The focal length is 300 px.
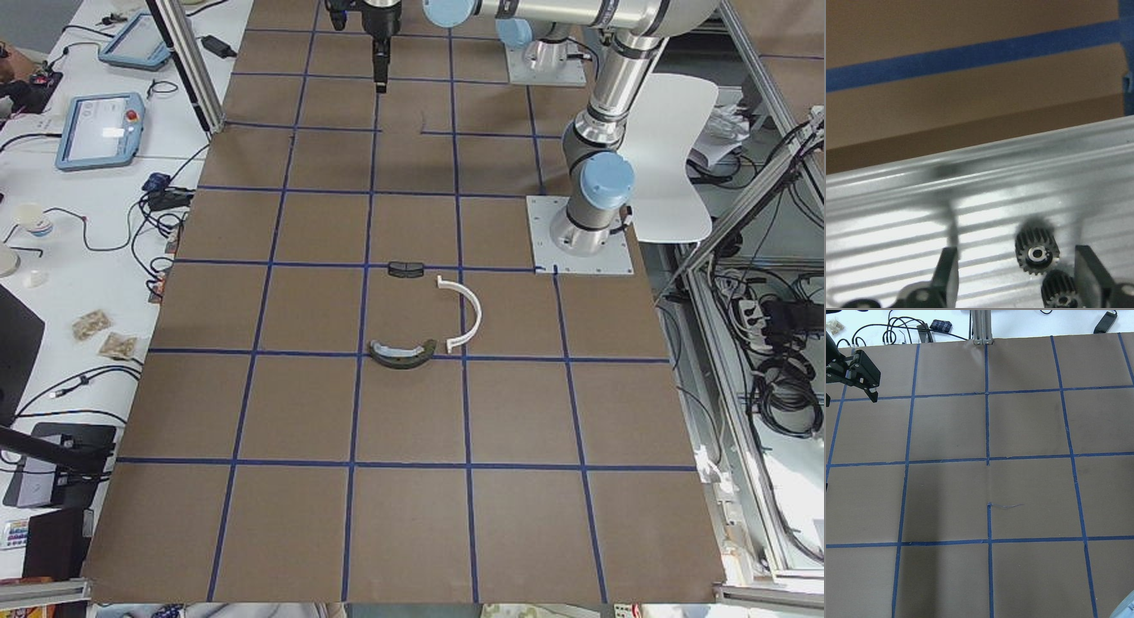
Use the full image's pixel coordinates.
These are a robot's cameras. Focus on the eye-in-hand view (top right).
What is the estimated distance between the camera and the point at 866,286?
16.1 cm

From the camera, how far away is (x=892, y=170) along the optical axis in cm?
14.4

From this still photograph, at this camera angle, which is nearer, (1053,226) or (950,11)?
(950,11)

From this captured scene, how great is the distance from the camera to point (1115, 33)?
133mm

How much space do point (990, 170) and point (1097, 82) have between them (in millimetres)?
66

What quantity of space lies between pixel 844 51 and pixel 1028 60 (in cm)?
8.2

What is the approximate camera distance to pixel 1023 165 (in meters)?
0.146

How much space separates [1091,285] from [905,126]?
0.355 ft

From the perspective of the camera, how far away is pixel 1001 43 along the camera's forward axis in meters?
0.134

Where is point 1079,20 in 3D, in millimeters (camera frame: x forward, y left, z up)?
(132, -45, 60)

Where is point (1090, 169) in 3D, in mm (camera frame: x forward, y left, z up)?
(147, -55, -8)

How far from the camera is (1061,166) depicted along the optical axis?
147 millimetres

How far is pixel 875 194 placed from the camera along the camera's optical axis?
0.149 m

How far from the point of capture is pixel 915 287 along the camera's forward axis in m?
0.159

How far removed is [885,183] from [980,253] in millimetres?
61
